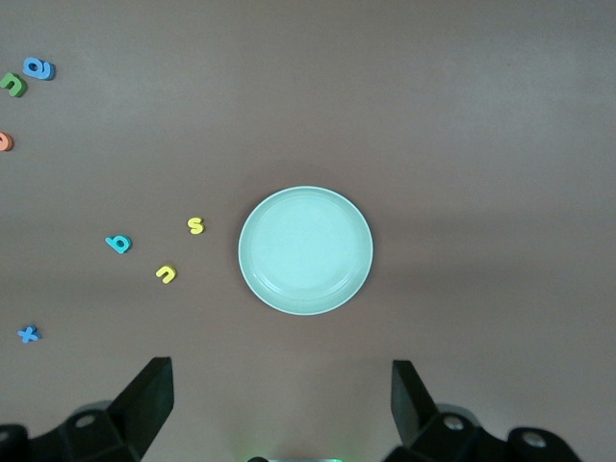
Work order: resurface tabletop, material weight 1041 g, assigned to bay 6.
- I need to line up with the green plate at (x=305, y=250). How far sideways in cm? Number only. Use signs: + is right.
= 0.7
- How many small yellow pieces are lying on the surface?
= There are two yellow pieces.
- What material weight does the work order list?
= 1041 g
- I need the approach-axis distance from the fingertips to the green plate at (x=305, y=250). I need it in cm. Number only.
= 41.0
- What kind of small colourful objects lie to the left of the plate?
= Letters
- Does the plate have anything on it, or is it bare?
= It is bare
